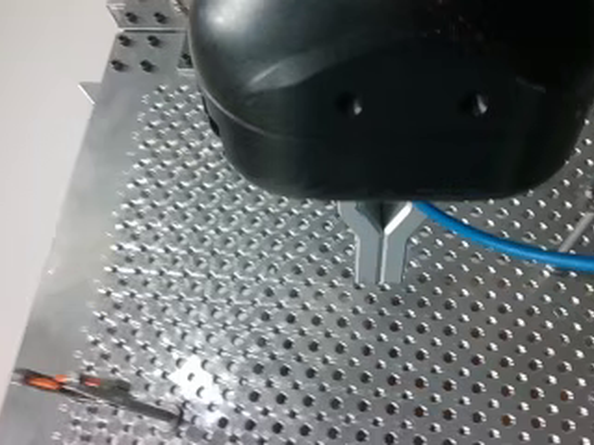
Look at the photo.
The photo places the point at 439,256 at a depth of 0.44 meters.
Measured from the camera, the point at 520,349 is 0.40 meters away.
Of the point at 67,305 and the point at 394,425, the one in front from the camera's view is the point at 394,425.
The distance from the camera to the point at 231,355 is 0.43 meters.
